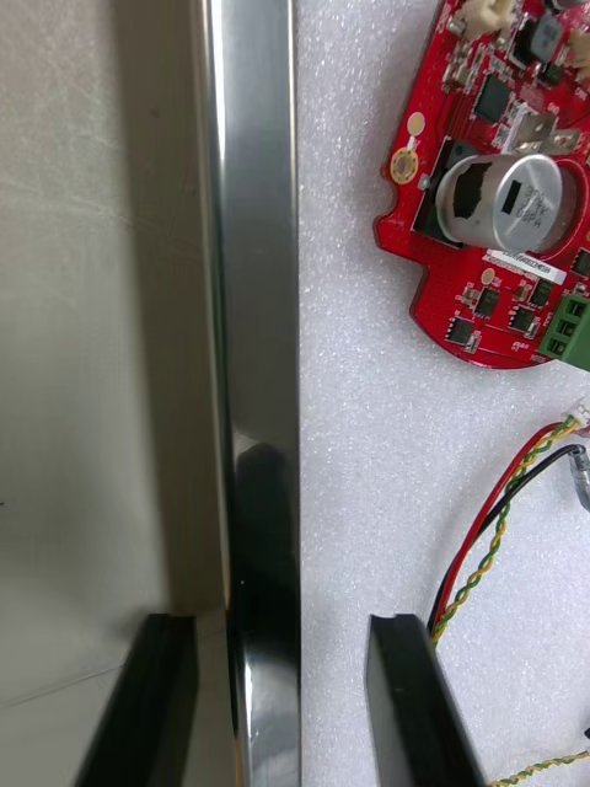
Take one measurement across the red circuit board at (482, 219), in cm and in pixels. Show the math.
Physical size ≈ 6.9 cm
Edges: (482, 37), (482, 364)
Apparent size = 364 - 37 = 327 px
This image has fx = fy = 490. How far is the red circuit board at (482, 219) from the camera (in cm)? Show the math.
Distance = focal length × physical size / apparent size = 490 × 6.9 / 327 = 10.3 cm
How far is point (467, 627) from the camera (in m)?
0.155
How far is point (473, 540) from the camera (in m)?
0.134
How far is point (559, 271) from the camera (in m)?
0.120
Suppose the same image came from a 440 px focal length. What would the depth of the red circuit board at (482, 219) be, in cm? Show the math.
Distance = focal length × physical size / apparent size = 440 × 6.9 / 327 = 9.3 cm
